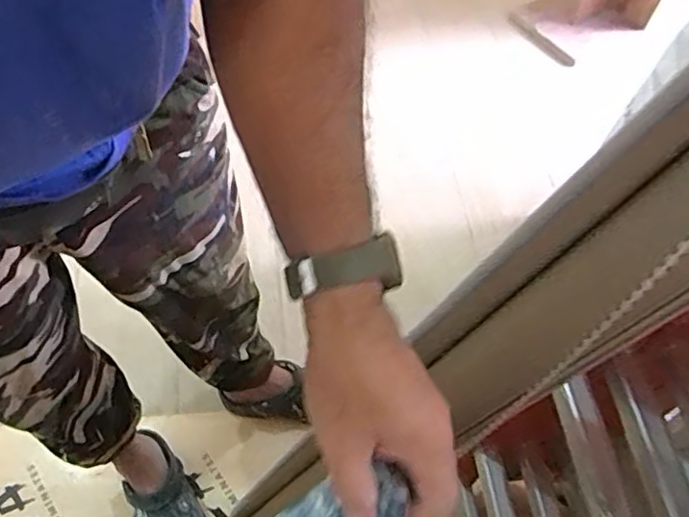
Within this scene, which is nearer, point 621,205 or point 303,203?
point 303,203

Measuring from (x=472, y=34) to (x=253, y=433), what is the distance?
1206 millimetres

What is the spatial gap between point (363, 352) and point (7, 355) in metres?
0.43

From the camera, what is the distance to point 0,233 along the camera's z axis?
46.4 centimetres

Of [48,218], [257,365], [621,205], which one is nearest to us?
[621,205]

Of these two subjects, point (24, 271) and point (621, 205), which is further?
point (24, 271)

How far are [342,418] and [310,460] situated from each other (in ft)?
2.49

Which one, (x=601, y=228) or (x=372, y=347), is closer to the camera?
(x=372, y=347)

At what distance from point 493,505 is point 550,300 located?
1.516 feet

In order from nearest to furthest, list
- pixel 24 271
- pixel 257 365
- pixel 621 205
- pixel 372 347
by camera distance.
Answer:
pixel 372 347 → pixel 621 205 → pixel 24 271 → pixel 257 365

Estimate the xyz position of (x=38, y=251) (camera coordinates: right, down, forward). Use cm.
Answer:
(-28.2, -0.7, 57.2)

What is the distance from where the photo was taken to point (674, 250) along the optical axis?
404mm

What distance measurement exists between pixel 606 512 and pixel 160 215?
19.22 inches

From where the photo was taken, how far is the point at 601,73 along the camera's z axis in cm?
166.7

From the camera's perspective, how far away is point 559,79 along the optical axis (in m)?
1.70

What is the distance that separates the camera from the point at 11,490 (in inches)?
37.98

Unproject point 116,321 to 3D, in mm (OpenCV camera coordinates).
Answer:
(-417, 114, 1138)

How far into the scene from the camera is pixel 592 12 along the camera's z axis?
1696 mm

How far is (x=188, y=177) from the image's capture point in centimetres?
61.9

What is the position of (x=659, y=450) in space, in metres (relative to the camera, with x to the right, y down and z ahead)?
(0.284, 0.178, 0.627)

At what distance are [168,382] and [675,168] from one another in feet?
2.99

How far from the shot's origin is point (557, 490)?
0.85m

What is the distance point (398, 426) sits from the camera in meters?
0.32
